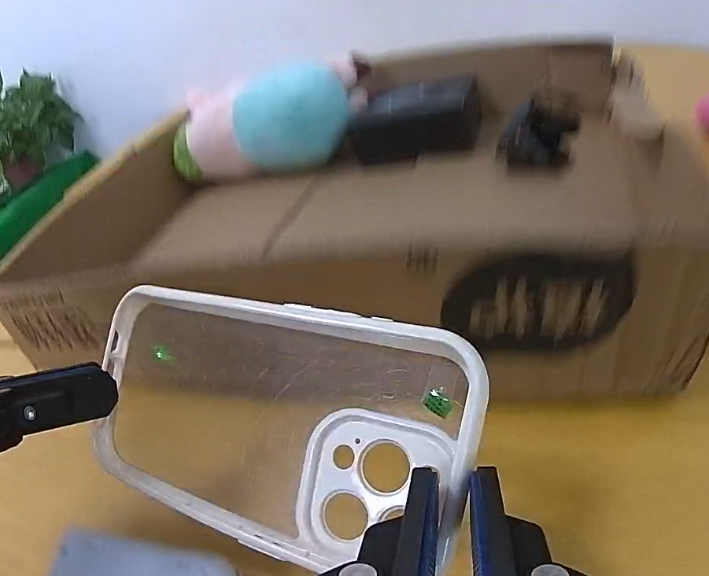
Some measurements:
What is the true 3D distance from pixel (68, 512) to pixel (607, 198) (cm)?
~38.3 centimeters.
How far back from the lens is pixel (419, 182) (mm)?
~362 millimeters.
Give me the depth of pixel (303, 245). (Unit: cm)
~16.7 centimeters.
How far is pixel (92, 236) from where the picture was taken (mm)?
~383 millimeters.
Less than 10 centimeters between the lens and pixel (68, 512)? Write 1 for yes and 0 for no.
0
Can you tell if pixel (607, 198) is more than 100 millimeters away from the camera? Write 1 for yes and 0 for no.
1
